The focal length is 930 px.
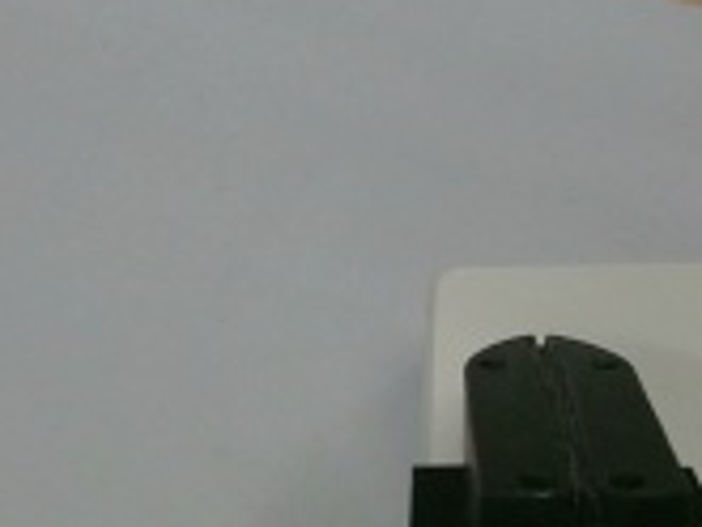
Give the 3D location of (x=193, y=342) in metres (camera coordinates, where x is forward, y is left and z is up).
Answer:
(0.159, 0.026, -0.014)

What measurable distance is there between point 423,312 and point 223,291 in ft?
0.116

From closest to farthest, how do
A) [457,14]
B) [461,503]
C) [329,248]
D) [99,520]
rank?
[461,503] → [99,520] → [329,248] → [457,14]

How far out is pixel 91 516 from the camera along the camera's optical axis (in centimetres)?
14.3

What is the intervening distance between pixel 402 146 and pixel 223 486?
0.073 meters

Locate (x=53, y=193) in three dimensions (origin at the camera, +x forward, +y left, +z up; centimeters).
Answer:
(18.5, 5.5, 1.3)

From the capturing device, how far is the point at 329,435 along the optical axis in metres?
0.144

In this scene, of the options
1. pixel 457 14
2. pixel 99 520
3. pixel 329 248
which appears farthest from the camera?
pixel 457 14

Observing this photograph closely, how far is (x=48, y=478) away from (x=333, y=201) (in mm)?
68

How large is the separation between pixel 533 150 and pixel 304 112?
0.046m

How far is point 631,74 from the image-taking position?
181mm

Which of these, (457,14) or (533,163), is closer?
(533,163)

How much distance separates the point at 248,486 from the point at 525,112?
8.9 centimetres

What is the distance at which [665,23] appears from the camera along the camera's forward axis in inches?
7.42

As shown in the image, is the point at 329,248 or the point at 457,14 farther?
the point at 457,14

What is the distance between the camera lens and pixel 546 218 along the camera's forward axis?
16.3cm

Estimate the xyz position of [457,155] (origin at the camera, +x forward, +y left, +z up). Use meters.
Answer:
(0.175, -0.020, 0.020)

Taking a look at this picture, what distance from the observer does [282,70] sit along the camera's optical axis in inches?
7.71

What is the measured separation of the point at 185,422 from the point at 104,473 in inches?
0.57

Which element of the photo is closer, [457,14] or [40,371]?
[40,371]

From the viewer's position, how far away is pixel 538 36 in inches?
7.54

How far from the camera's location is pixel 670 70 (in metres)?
0.180

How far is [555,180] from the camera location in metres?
0.168
